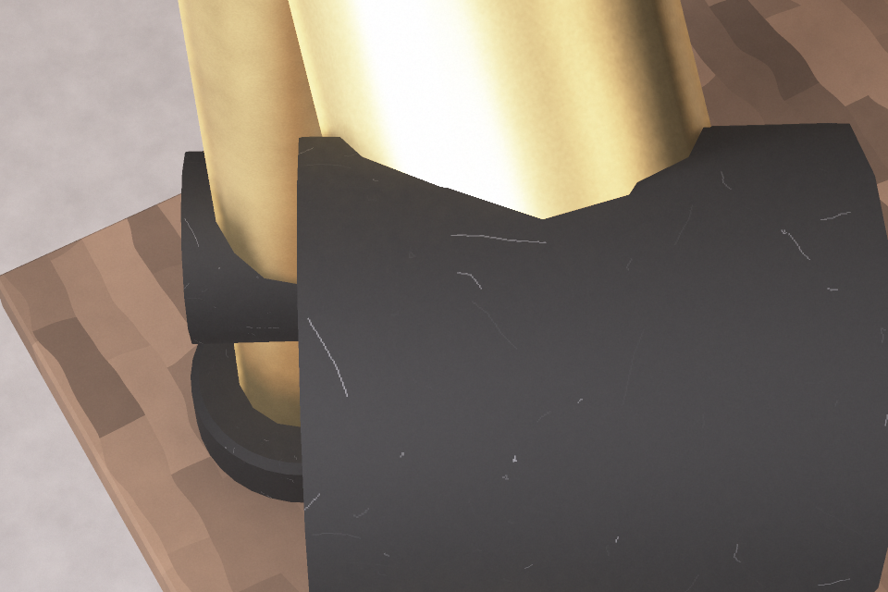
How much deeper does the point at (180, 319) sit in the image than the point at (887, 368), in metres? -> 0.706 metres
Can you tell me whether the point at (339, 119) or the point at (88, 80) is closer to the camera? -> The point at (339, 119)
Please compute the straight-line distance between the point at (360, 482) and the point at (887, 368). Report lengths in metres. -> 0.080 metres
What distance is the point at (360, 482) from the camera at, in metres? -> 0.305 metres
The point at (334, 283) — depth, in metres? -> 0.304 metres
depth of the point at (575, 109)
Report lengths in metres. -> 0.313 metres
